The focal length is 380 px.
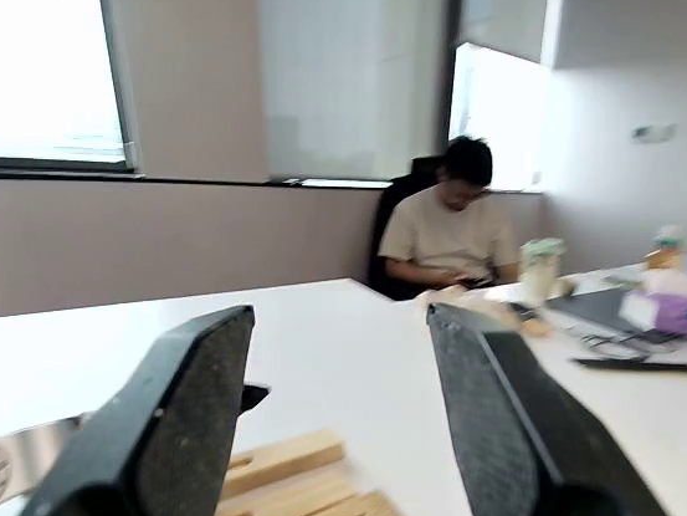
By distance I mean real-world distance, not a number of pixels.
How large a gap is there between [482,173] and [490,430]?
1.313m

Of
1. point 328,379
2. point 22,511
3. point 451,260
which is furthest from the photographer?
point 451,260

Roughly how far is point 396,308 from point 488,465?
768 millimetres

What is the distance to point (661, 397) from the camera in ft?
1.725

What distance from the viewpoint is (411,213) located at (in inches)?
57.85

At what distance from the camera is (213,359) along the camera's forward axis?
0.251 ft

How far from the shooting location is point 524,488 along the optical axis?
0.053 meters

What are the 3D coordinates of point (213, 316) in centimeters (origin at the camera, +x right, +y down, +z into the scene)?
(-3.1, 1.4, 8.9)

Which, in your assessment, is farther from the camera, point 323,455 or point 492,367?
point 323,455

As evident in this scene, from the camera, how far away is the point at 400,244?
1458mm

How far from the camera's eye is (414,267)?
4.662 feet

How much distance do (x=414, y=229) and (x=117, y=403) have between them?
4.696ft

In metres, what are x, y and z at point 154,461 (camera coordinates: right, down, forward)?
(-0.029, 0.032, 0.057)

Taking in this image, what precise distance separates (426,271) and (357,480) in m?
1.089

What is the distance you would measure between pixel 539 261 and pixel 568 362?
337 millimetres

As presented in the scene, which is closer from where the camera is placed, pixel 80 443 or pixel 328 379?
pixel 80 443

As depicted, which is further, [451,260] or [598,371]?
[451,260]

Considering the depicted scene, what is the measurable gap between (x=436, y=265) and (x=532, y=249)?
0.530m

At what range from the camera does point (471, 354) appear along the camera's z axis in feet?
0.238

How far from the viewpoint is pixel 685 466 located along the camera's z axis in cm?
39.0

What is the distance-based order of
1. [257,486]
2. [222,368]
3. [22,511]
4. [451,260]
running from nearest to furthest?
[22,511] → [222,368] → [257,486] → [451,260]

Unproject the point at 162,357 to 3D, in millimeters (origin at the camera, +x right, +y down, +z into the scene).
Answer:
(-34, 19, 71)

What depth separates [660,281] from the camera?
754 mm
